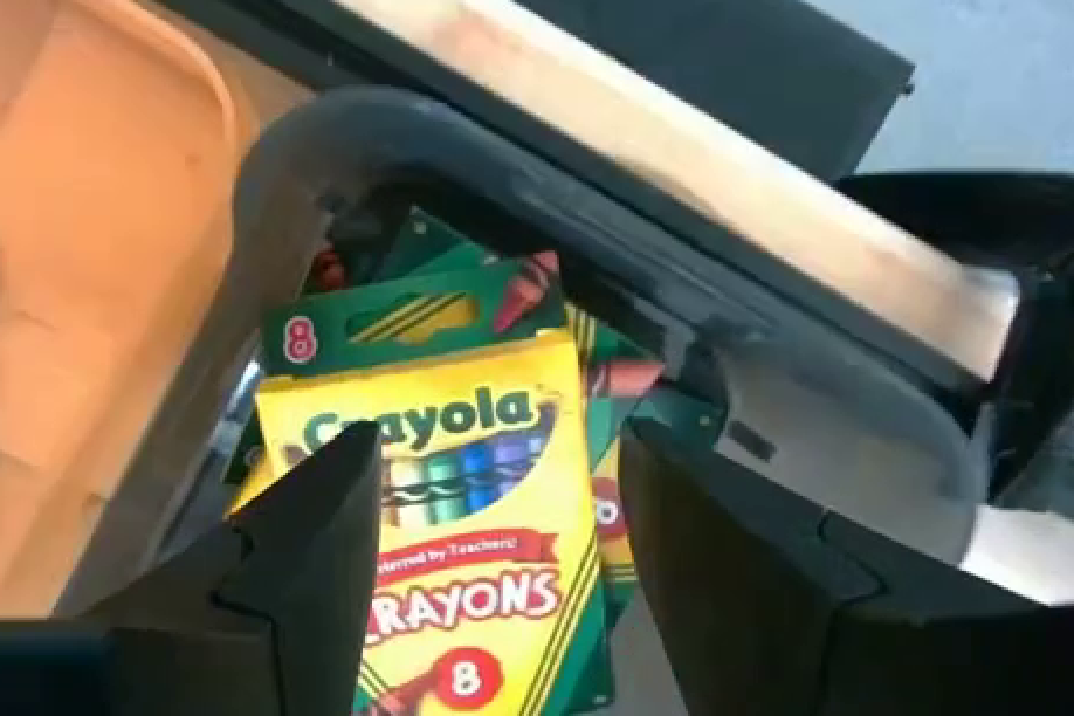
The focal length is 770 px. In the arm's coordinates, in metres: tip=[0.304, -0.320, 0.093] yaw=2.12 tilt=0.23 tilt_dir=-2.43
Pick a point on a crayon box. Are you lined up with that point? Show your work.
Crayon box: pixel (434, 352)
Where the gripper would land: (505, 390)
Offset right in the picture ≈ -0.016 m
Offset up in the picture ≈ 0.007 m
Picture right, in the arm's axes = (cos(yaw), sin(yaw)) = (cos(2.12), sin(2.12)) = (-0.522, 0.853)
Picture up, in the arm's axes = (-sin(yaw), cos(yaw)) = (-0.853, -0.522)
Move = offset right * picture right + offset up * picture up = -0.016 * (-0.522, 0.853) + 0.007 * (-0.853, -0.522) = (0.002, -0.017) m
Goal = tip + move = (0.304, -0.320) + (0.002, -0.017) = (0.306, -0.337) m
Distance to move = sqrt(0.002^2 + (-0.017)^2) = 0.017 m
Lined up (within 0.02 m)? 0.017 < 0.02, so yes
